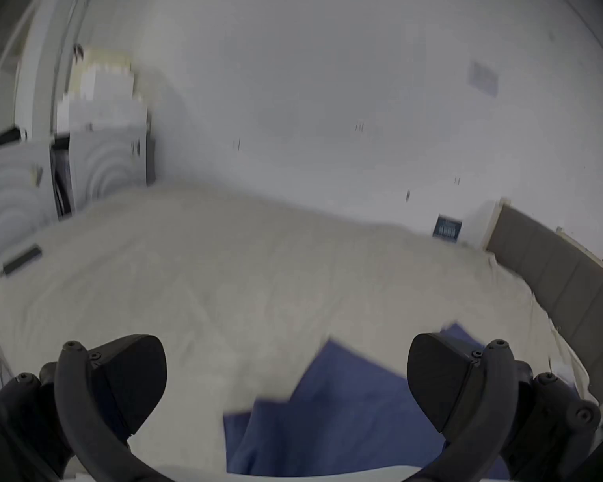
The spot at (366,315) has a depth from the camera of 51 centimetres.
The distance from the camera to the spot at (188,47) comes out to 89 centimetres.
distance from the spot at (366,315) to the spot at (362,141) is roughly 88 centimetres
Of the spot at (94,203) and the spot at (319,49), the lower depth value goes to the spot at (94,203).
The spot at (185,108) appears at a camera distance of 107 centimetres.
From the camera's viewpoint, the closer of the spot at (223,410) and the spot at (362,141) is the spot at (223,410).
